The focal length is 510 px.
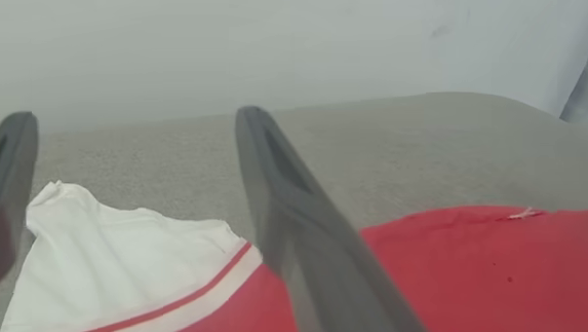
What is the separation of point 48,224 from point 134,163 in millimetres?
121

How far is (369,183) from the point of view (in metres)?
0.463

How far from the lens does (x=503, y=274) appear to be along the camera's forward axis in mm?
395

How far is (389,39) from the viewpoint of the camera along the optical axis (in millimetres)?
865

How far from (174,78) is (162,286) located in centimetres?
41.0

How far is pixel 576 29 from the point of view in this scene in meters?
1.178

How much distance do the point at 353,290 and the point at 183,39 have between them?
2.002ft

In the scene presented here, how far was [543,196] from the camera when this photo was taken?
512mm

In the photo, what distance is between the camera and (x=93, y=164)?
1.319 ft

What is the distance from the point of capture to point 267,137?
3.91 inches

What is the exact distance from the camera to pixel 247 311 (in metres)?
0.309

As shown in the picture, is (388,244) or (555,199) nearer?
(388,244)

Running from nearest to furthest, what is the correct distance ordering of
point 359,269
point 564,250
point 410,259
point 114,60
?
point 359,269 → point 410,259 → point 564,250 → point 114,60

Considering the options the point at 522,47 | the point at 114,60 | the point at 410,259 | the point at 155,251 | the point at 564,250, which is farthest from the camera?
the point at 522,47

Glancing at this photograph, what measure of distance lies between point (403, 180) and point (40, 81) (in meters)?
0.412

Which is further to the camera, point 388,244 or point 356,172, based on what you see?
point 356,172

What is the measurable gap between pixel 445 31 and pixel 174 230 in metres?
0.736

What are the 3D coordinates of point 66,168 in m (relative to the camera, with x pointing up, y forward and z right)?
(-0.004, 0.388, -0.182)

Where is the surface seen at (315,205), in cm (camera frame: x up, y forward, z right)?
(-0.6, 8.4, 0.3)

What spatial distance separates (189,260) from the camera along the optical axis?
0.325 metres

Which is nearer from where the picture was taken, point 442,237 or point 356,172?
point 442,237

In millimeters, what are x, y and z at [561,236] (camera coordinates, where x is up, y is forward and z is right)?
(-49, 439, 192)

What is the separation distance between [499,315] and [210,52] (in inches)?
17.96
